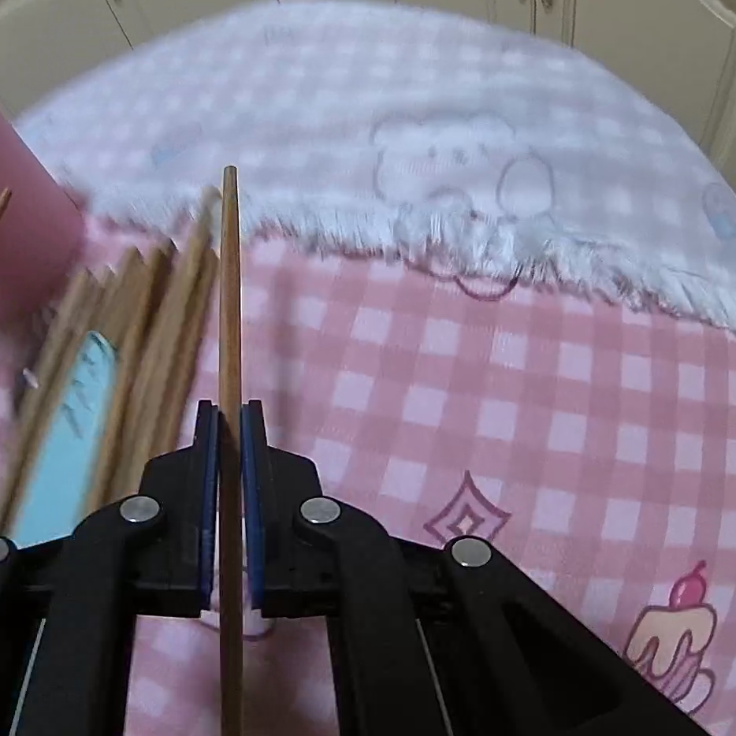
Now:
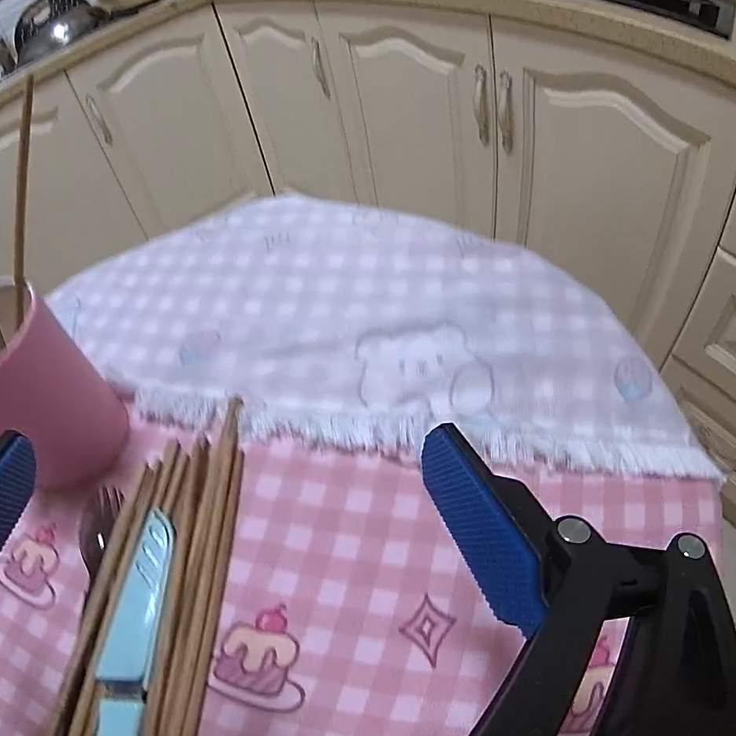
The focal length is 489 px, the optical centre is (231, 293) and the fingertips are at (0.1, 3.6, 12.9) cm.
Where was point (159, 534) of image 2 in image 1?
[96, 366]
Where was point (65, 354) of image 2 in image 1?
out of view
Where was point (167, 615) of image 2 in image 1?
[97, 478]
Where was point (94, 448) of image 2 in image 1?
[35, 263]
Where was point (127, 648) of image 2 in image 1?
[47, 521]
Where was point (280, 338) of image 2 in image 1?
[275, 125]
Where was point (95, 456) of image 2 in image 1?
[37, 274]
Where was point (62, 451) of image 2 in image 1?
out of view
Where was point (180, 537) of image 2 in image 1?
[123, 371]
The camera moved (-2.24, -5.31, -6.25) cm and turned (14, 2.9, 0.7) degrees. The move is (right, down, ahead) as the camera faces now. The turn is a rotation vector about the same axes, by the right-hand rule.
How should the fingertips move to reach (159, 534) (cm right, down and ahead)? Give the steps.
Match in image 1: (96, 366)
Lens distortion: noticeable, but triangulation still works here
Without the rotation = (96, 366) rotated by (-14, -2.9, -0.7) degrees = (60, 500)
Parallax in x = 60 − 159 = -99 px
Pixels from centre = 60 − 231 = -171 px
Depth = (focal length × move right − pixels from centre × move ahead) ÷ parallax = (489 × (-2.24) − (-171) × (-6.25)) ÷ (-99) = (-1095.36 − 1068.75) ÷ (-99) = -2164.11 ÷ (-99) = 21.9 cm
Right of the camera ≈ -3.5 cm
Down from the camera ≈ 11.9 cm
Offset = (right, down, depth) − fingertips = (-3.5, 11.9, 21.9) − (0.1, 3.6, 12.9) = (-3.6, 8.3, 9.0) cm
Between the fingers? no
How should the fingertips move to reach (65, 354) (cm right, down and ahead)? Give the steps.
Match in image 1: out of view, so can't triangulate
Depth ≈ 24.8 cm
Right of the camera ≈ -8.8 cm
Down from the camera ≈ 3.2 cm
Offset = (right, down, depth) − fingertips = (-8.8, 3.2, 24.8) − (0.1, 3.6, 12.9) = (-8.9, -0.4, 11.9) cm
Between the fingers? no
